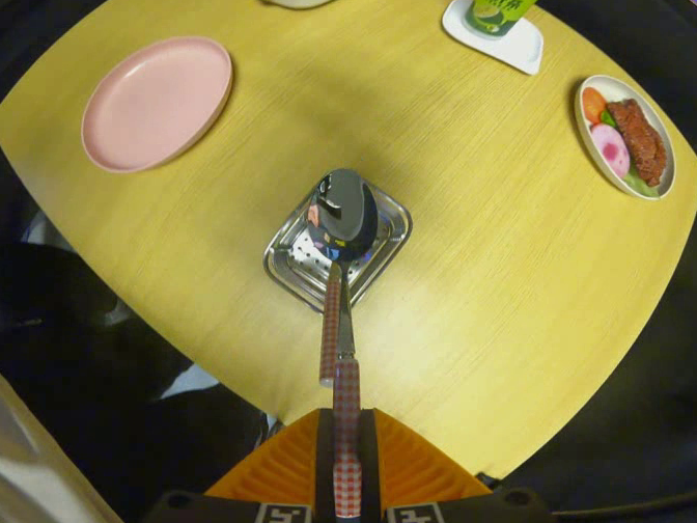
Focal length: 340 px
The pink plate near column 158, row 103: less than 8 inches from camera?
no

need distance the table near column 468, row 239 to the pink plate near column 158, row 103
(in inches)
Somewhere around 15.8 inches.

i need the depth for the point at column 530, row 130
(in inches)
Maybe 13.0 inches.

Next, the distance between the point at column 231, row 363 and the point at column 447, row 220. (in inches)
Just about 11.3 inches.

